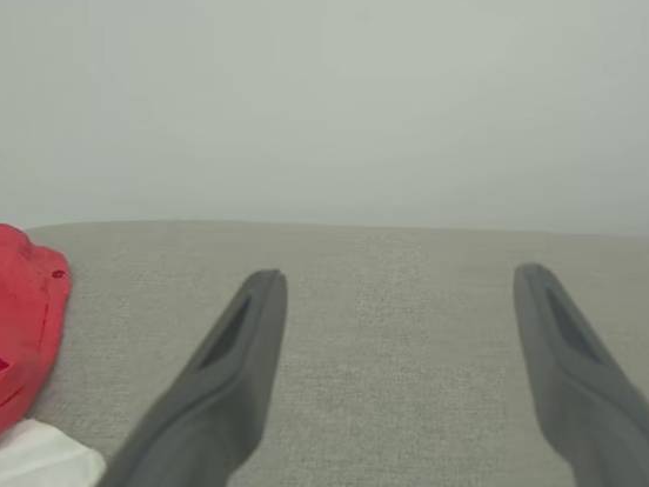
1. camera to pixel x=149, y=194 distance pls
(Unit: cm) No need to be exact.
Maybe 73cm.
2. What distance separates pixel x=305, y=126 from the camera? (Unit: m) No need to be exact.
Somewhere near 0.65m.
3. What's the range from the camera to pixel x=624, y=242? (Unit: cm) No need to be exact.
Roughly 44cm.
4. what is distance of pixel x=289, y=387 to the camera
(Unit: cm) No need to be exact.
Approximately 30cm.
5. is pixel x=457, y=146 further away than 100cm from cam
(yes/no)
No
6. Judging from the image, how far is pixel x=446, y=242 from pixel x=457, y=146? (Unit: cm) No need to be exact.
It's about 21cm.
